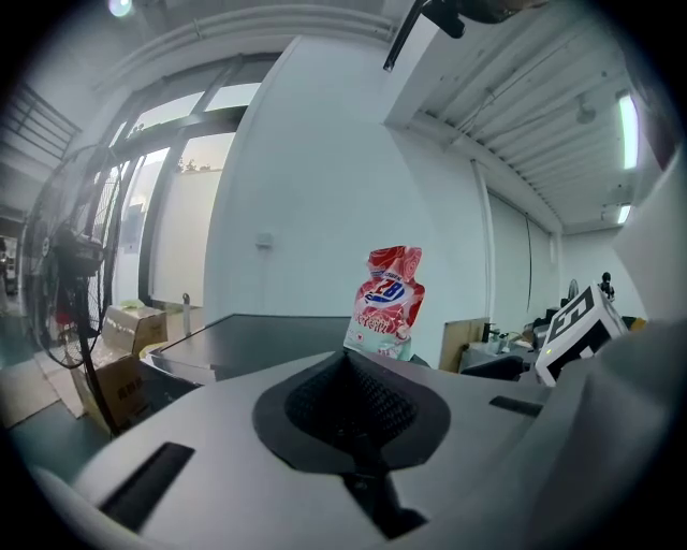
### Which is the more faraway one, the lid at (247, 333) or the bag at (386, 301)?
lid

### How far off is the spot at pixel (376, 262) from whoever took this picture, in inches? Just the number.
16.3

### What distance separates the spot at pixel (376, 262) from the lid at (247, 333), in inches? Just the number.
17.4

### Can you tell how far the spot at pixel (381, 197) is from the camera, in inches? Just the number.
43.1

